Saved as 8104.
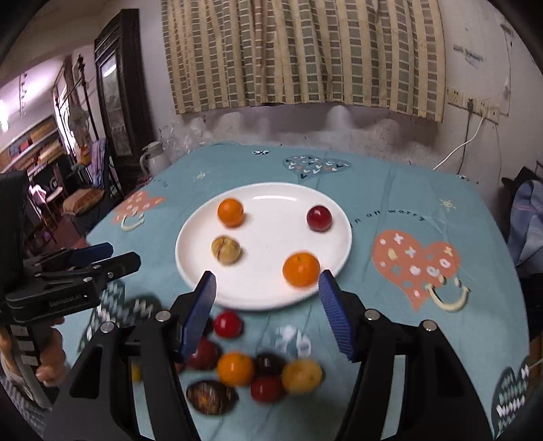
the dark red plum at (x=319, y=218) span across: 39 mm.
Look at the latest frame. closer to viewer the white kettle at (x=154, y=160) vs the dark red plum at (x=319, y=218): The dark red plum.
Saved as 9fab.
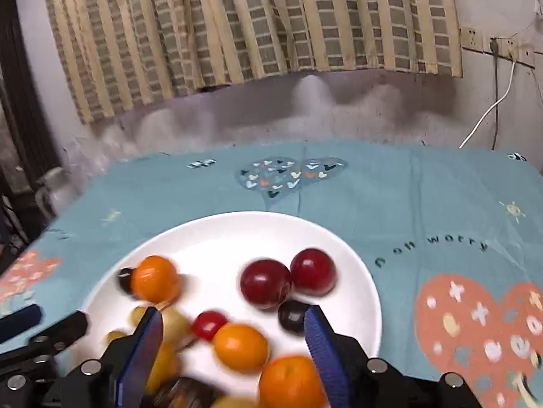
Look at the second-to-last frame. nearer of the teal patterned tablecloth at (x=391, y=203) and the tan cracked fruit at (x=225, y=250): The tan cracked fruit.
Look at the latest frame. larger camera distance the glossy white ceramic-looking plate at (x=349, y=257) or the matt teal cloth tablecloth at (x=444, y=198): The matt teal cloth tablecloth.
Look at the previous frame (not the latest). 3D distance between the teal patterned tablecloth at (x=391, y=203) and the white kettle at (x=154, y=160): 1032 mm.
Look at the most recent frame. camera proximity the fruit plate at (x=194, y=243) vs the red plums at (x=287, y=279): The red plums.
